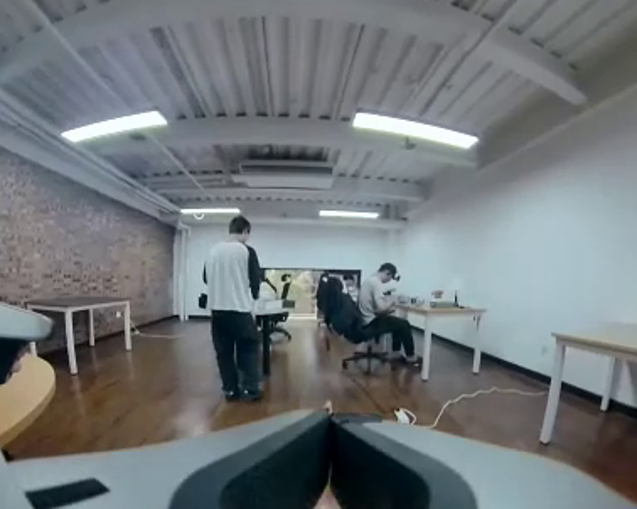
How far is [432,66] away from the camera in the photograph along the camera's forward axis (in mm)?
2101

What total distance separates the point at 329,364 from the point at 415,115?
336.3cm

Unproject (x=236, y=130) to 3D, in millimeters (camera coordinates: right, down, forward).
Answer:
(-1034, -1596, 3126)

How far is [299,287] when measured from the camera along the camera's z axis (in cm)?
645.7

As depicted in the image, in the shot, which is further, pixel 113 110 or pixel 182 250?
pixel 182 250

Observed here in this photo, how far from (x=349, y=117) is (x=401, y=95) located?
2.415ft

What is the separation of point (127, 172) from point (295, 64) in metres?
4.413

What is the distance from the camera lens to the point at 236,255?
212.8 cm

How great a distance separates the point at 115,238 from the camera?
4.464m

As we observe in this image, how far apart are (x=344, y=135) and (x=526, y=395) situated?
3640 millimetres

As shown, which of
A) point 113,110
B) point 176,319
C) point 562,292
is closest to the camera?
point 562,292

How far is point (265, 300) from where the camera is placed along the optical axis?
259.5cm

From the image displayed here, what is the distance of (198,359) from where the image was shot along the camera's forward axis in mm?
3197

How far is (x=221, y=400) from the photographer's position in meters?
2.072

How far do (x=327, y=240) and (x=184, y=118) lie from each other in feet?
13.636

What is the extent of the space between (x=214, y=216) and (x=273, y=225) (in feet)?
5.177

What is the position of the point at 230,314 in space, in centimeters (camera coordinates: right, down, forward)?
(-75.4, 49.7, 208.7)

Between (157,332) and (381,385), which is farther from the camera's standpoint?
(157,332)

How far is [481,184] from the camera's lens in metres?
3.494

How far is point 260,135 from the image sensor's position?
10.348 ft

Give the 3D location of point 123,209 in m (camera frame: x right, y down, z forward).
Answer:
(-4.081, -1.039, 4.746)

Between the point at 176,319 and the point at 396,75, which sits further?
the point at 176,319

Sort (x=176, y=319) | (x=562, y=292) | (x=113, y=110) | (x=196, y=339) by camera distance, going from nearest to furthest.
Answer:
(x=562, y=292) → (x=113, y=110) → (x=196, y=339) → (x=176, y=319)
